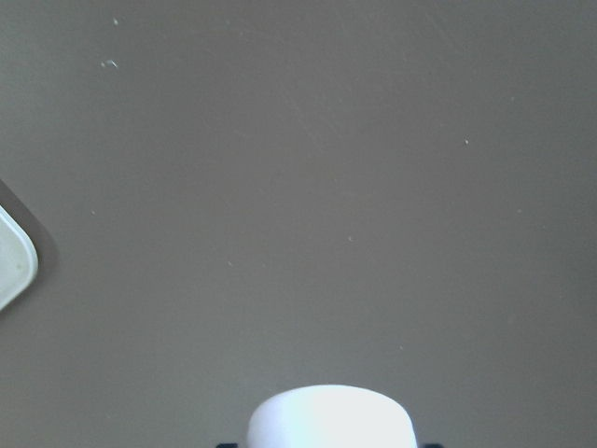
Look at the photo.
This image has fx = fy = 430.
How far would I have to move to get from the spot at pixel (73,414) to the spot at pixel (282,399) in a straight line, in inches? 14.7
distance from camera to the spot at pixel (282,399), in inches? 5.4
In this picture, how far from the camera is the spot at pixel (104,166), in inches? 12.8
